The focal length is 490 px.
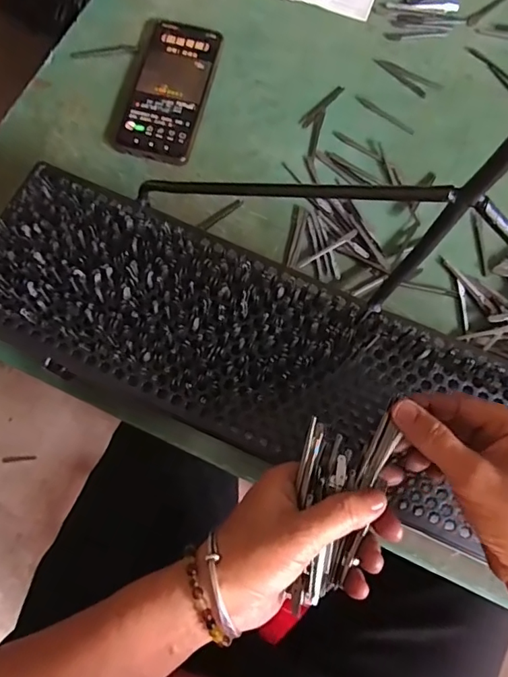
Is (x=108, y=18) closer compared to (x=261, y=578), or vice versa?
(x=261, y=578)

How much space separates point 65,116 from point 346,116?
0.289 meters

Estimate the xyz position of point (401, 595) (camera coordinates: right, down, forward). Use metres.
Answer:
(0.145, 0.253, 0.485)

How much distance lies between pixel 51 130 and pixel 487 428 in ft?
1.565

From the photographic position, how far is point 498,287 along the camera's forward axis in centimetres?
46.5

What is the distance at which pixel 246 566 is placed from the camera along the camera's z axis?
0.867 feet

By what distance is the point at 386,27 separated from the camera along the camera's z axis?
0.552 m

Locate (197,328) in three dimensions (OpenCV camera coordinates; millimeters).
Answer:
(-42, -7, 371)

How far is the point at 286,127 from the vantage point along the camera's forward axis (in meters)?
0.513

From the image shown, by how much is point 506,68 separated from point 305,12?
23.1cm

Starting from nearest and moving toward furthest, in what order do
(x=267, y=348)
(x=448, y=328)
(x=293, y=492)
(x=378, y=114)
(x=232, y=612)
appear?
(x=232, y=612) → (x=293, y=492) → (x=267, y=348) → (x=448, y=328) → (x=378, y=114)

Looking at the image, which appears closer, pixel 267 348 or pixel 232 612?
pixel 232 612

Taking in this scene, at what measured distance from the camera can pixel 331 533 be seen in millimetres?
272

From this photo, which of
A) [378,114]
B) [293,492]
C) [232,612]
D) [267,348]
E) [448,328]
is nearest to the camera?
[232,612]

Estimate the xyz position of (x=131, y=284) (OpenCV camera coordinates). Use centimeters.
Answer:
(-9.2, -4.0, 37.0)

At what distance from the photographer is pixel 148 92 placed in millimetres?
504

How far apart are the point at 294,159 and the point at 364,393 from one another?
0.262 meters

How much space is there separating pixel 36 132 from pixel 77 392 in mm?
266

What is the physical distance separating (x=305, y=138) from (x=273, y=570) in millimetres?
412

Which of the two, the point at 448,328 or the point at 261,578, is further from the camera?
the point at 448,328

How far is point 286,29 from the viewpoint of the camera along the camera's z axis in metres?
0.548

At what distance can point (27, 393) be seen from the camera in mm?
1016

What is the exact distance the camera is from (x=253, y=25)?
1.791 feet
